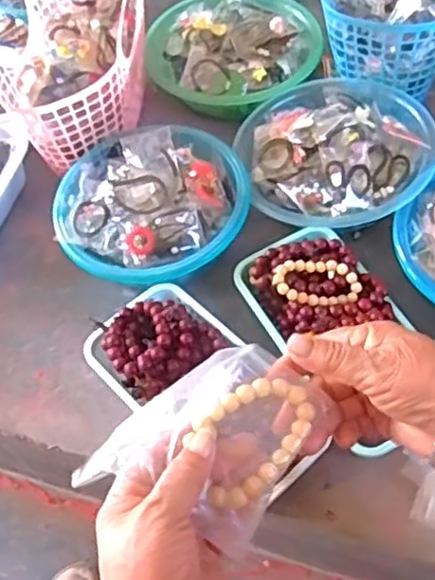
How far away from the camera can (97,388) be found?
0.751 meters

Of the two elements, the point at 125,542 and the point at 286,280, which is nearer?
the point at 125,542

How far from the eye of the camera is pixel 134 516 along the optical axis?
0.344 meters

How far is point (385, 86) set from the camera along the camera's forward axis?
865mm

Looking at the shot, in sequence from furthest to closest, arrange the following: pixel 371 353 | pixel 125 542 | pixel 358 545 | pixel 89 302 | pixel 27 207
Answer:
pixel 27 207
pixel 89 302
pixel 358 545
pixel 371 353
pixel 125 542

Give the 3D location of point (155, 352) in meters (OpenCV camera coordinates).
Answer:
(-0.060, 0.061, 0.666)

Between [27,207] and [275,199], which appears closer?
[275,199]

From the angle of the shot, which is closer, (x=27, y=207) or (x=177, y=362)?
(x=177, y=362)

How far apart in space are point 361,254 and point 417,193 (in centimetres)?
10.1

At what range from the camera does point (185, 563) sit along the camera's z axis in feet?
1.105

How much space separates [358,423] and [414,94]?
1.884 feet

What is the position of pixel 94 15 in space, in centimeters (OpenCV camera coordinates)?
(-15.5, -34.6, 90.3)

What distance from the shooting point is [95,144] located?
33.74 inches

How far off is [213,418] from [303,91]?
61.2 centimetres

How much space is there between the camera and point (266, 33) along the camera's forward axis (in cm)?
93.7

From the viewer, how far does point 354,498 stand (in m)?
0.656

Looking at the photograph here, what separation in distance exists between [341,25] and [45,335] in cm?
51.4

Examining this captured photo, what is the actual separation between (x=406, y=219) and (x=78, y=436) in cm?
42.6

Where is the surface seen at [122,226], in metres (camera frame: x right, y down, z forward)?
(-0.106, -0.070, 0.780)

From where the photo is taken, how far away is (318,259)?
0.735 m

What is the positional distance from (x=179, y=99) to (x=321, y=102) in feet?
0.670

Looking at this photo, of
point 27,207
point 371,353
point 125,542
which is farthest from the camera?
point 27,207

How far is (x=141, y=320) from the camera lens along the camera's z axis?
2.372ft
